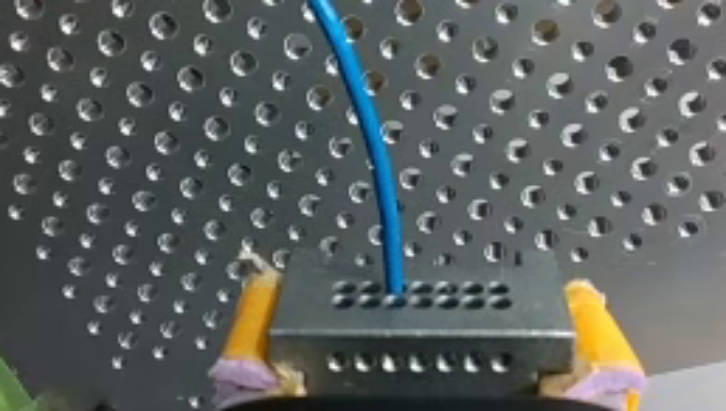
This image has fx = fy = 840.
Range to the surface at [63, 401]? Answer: 15.4 in
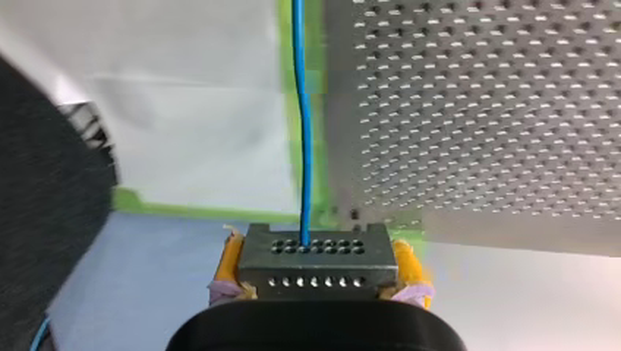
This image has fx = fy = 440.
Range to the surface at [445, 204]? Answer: 19.7 in
